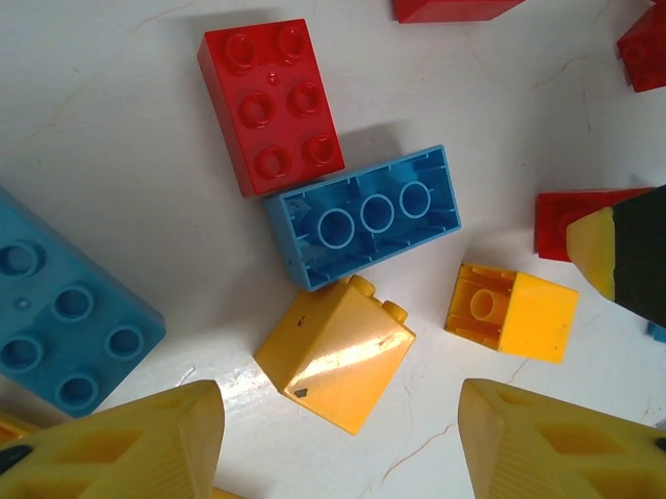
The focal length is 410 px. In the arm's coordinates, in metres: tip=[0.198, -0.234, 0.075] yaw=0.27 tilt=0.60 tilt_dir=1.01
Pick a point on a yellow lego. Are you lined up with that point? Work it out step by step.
Yellow lego: at (338, 343)
Where the gripper would land if it went straight down: (292, 361)
Offset right in the picture ≈ 0.014 m
Offset up in the picture ≈ 0.005 m
Picture right, in the arm's axes = (cos(yaw), sin(yaw)) = (cos(0.27), sin(0.27)) = (0.964, 0.267)
Picture up, in the arm's axes = (-sin(yaw), cos(yaw)) = (-0.267, 0.964)
Move = offset right × picture right + offset up × picture up = 0.014 × (0.964, 0.267) + 0.005 × (-0.267, 0.964) = (0.012, 0.009) m
Target = tip + move = (0.198, -0.234) + (0.012, 0.009) = (0.210, -0.225) m
Distance to move = √(0.012² + 0.009²) = 0.015 m
Lined up (within 0.02 m)? 0.015 < 0.02, so yes
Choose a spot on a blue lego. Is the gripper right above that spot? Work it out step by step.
Blue lego: at (338, 226)
Where the gripper would land if it went straight down: (292, 361)
Offset right in the picture ≈ 0.019 m
Offset up in the picture ≈ 0.040 m
Picture right, in the arm's axes = (cos(yaw), sin(yaw)) = (cos(0.27), sin(0.27)) = (0.964, 0.267)
Picture up, in the arm's axes = (-sin(yaw), cos(yaw)) = (-0.267, 0.964)
Move = offset right × picture right + offset up × picture up = 0.019 × (0.964, 0.267) + 0.040 × (-0.267, 0.964) = (0.008, 0.044) m
Target = tip + move = (0.198, -0.234) + (0.008, 0.044) = (0.206, -0.190) m
Distance to move = √(0.008² + 0.044²) = 0.045 m
Lined up (within 0.02 m)? 0.045 ≥ 0.02, so no
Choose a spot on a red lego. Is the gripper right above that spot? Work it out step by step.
Red lego: at (260, 70)
Where the gripper would land if it went straight down: (292, 361)
Offset right in the picture ≈ -0.006 m
Offset up in the picture ≈ 0.087 m
Picture right, in the arm's axes = (cos(yaw), sin(yaw)) = (cos(0.27), sin(0.27)) = (0.964, 0.267)
Picture up, in the arm's axes = (-sin(yaw), cos(yaw)) = (-0.267, 0.964)
Move = offset right × picture right + offset up × picture up = -0.006 × (0.964, 0.267) + 0.087 × (-0.267, 0.964) = (-0.029, 0.082) m
Target = tip + move = (0.198, -0.234) + (-0.029, 0.082) = (0.169, -0.152) m
Distance to move = √((-0.029)² + 0.082²) = 0.087 m
Lined up (within 0.02 m)? 0.087 ≥ 0.02, so no
